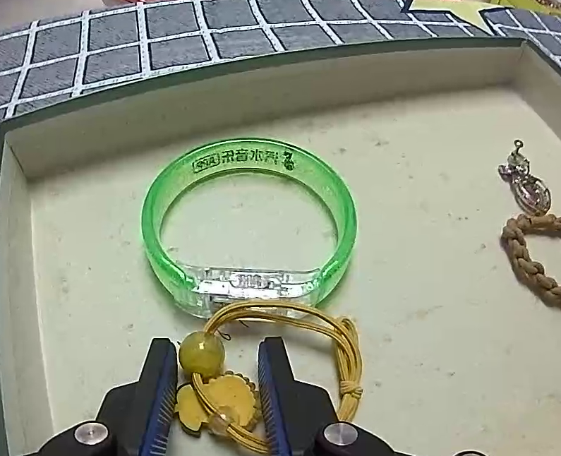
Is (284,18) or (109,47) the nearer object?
(109,47)

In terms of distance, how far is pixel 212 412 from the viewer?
11.3 cm

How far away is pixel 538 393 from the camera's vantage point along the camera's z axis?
0.423 ft

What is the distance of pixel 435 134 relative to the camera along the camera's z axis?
20.2cm

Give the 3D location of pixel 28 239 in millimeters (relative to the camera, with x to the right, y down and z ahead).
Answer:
(-96, 4, 147)

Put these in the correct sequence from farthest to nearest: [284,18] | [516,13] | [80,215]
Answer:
[516,13]
[284,18]
[80,215]

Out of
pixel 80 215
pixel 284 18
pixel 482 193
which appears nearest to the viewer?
pixel 80 215

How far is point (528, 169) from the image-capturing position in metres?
0.19

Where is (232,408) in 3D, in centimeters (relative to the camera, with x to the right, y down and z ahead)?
(-1.3, 5.1, 11.5)

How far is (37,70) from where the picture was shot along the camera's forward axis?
22.6cm

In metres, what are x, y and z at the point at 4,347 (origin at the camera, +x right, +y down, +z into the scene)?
(-0.076, 0.034, 0.101)

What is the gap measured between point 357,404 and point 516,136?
0.17 metres

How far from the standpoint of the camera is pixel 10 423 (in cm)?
8.8

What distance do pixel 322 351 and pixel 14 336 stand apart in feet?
0.31

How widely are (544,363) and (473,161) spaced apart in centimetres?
9.9

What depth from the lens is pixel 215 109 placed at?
0.18 m

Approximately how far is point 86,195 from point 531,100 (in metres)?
0.26

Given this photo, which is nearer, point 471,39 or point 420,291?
point 420,291

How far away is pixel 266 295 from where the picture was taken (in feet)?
0.42

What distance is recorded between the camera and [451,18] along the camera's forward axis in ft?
0.98

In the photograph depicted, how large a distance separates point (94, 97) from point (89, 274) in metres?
0.07

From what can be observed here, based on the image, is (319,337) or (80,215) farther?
(80,215)
